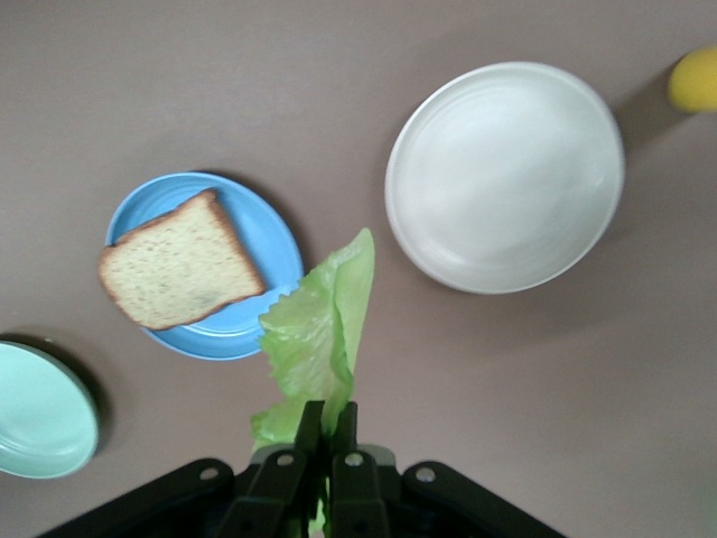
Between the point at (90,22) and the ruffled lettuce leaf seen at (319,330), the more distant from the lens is the point at (90,22).
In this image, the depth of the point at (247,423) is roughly 52 cm.
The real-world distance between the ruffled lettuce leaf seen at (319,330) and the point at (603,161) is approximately 32 cm.
